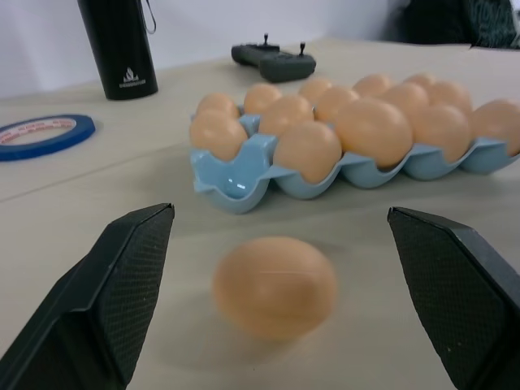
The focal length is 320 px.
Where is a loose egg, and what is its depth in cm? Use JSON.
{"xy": [275, 286], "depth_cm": 11.9}
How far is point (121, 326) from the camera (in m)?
0.065
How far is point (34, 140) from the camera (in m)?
0.365
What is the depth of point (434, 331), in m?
0.078
